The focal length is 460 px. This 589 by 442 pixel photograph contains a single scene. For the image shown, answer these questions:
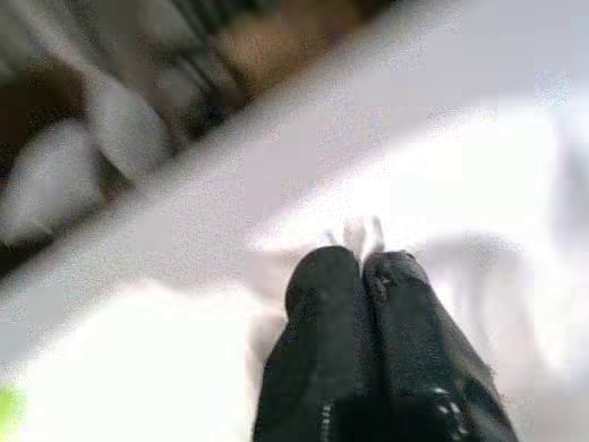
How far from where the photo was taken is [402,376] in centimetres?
6.0

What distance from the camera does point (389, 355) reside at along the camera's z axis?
0.064 metres

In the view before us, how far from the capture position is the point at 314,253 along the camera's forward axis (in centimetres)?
9.2

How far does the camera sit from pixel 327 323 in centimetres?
6.8
